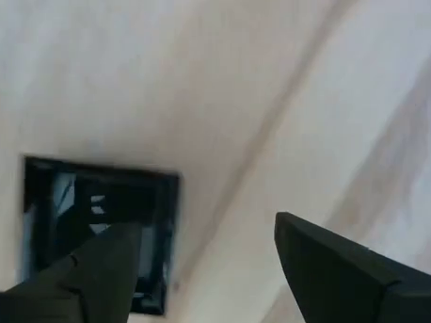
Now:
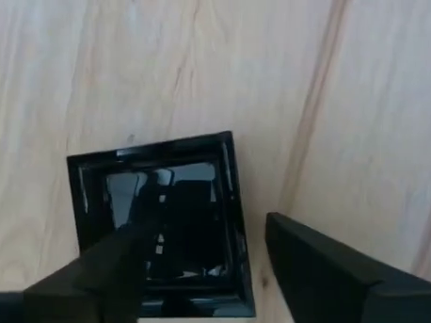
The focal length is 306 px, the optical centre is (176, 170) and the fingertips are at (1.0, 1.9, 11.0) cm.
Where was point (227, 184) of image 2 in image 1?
[167, 209]
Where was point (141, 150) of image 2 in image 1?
[97, 167]
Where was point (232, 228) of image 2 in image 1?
[164, 241]
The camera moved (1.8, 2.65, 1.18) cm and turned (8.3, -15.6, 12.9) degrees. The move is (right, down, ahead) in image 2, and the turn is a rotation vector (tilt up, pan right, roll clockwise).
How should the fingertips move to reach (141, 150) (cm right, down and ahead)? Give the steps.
In image 1: (97, 167)
Lens distortion: small
Without the rotation = (97, 167) rotated by (-8.3, 15.6, -12.9) degrees = (187, 219)
Shift in y = 219 - 150 = 69 px
Pixels from centre = 219 - 170 = 49 px
Depth = (focal length * move down - pixels from centre * move ahead) / shift = (306 * 2.65 - 49 * 1.18) / 69 = (810.9 - 57.82) / 69 = 753.08 / 69 = 10.9 cm
Right of the camera = (x - centre x) * depth / focal length = (141 - 176) * 10.9 / 306 = -1.2 cm
Down from the camera = (y - centre y) * depth / focal length = (150 - 170) * 10.9 / 306 = -0.7 cm
Offset = (right, down, depth) - fingertips = (-1.2, -0.7, 10.9) - (1.0, 1.9, 11.0) = (-2.2, -2.6, -0.1) cm
Between the fingers? no
